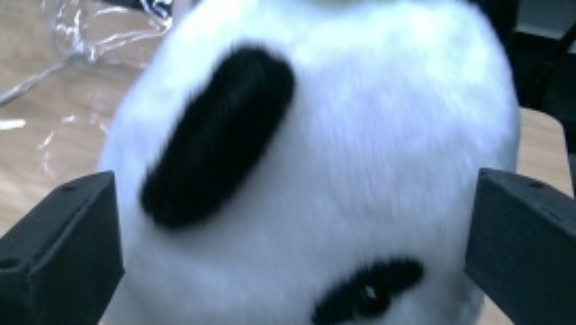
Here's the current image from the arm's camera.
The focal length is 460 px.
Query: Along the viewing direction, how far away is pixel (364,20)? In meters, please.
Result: Its depth is about 0.114 m.
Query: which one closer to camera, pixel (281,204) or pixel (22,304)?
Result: Pretty sure it's pixel (22,304).
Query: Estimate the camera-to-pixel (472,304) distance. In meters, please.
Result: Pixel (472,304) sits about 0.110 m away.
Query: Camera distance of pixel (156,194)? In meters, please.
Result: Estimated at 0.094 m.
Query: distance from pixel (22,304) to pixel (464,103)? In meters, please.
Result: ~0.100 m
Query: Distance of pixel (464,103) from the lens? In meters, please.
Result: Approximately 0.113 m.
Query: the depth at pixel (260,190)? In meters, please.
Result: It's 0.099 m away.
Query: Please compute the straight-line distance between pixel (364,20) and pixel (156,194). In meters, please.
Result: About 0.065 m, straight-line.
